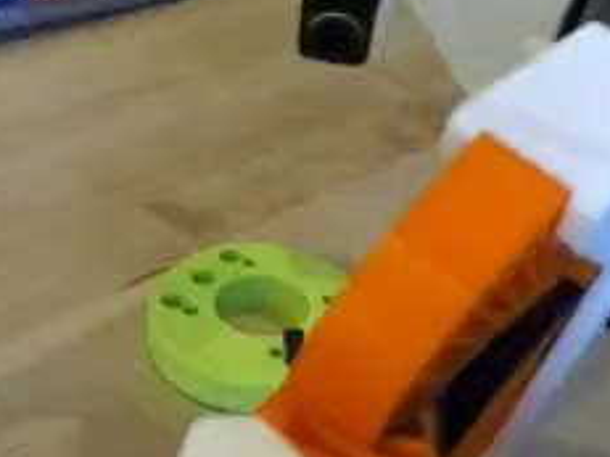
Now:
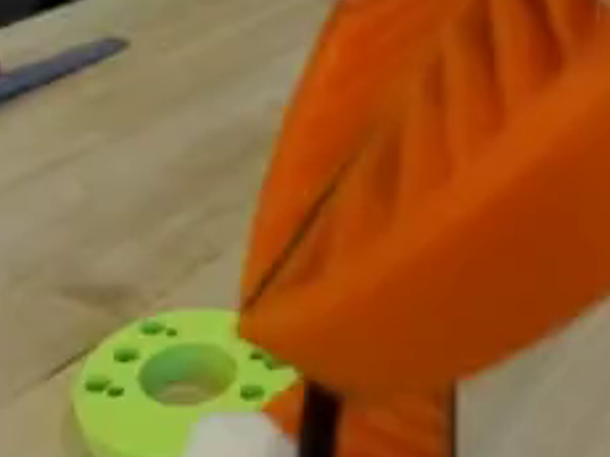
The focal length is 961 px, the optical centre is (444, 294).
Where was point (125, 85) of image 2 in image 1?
[230, 21]
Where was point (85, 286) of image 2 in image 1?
[171, 207]
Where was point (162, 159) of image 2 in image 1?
[258, 99]
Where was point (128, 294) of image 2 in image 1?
[211, 221]
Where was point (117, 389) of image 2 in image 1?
[192, 308]
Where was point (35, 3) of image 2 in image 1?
out of view
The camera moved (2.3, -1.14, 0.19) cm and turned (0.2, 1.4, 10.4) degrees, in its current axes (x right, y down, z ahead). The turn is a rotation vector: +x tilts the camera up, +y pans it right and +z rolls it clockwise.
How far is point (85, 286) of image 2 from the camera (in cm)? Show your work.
In image 1: (171, 207)
Lens distortion: small
Corrected for the turn = (171, 207) rotated by (-0.2, -1.4, -10.4) degrees = (135, 263)
Parallax in x = 135 − 85 = 50 px
Pixels from centre = 135 − 444 = -309 px
Depth = (focal length × move right − pixels from centre × move ahead) ÷ parallax = (961 × 2.3 − (-309) × 0.19) ÷ 50 = (2210.3 − (-58.71)) ÷ 50 = 2269.01 ÷ 50 = 45.4 cm
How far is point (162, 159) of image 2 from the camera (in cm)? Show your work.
In image 1: (258, 99)
Lens distortion: small
Corrected for the turn = (258, 99) rotated by (-0.2, -1.4, -10.4) degrees = (202, 140)
Parallax in x = 202 − 162 = 40 px
Pixels from centre = 202 − 444 = -242 px
Depth = (focal length × move right − pixels from centre × move ahead) ÷ parallax = (961 × 2.3 − (-242) × 0.19) ÷ 40 = (2210.3 − (-45.98)) ÷ 40 = 2256.28 ÷ 40 = 56.4 cm
